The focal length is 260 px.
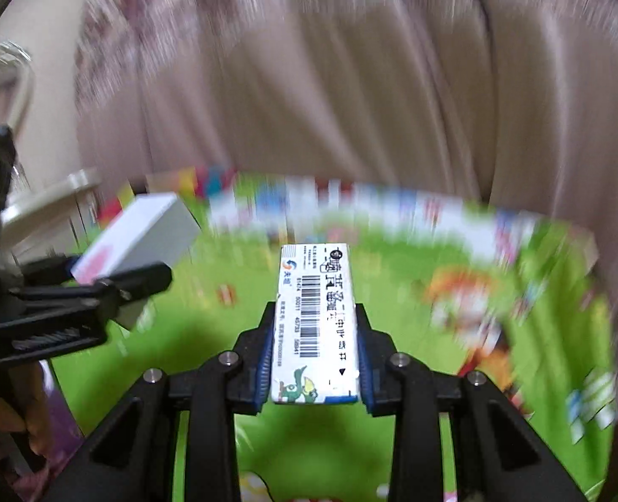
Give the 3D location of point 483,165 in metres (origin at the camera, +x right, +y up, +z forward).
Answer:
(0.356, 0.173, 0.421)

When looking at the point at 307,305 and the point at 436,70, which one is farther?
the point at 436,70

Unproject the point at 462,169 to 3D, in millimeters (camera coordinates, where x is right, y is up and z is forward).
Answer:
(316, 166, 447)

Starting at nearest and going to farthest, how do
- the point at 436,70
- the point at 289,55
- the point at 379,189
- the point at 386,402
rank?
the point at 386,402 → the point at 436,70 → the point at 289,55 → the point at 379,189

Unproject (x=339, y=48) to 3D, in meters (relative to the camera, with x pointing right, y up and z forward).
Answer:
(0.058, 0.397, 0.393)

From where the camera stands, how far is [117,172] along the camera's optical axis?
66.1cm

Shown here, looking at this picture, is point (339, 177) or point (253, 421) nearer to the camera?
point (253, 421)

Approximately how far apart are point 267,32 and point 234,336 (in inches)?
23.34

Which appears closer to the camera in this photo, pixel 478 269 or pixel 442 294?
pixel 442 294

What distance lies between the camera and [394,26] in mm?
321

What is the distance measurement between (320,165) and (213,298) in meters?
0.388

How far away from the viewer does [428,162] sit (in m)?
0.473

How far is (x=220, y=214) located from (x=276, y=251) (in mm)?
262

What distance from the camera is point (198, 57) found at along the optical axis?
20.82 inches

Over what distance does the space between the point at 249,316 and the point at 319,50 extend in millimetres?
512

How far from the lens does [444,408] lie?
2.57 inches

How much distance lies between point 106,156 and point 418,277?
94.7cm

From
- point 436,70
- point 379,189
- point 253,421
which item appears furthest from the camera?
point 379,189

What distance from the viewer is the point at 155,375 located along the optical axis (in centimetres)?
6.8

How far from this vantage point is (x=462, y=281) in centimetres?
35.2

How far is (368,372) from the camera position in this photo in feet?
0.260

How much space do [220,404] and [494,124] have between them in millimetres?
550

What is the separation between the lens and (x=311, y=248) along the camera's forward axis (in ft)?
0.407
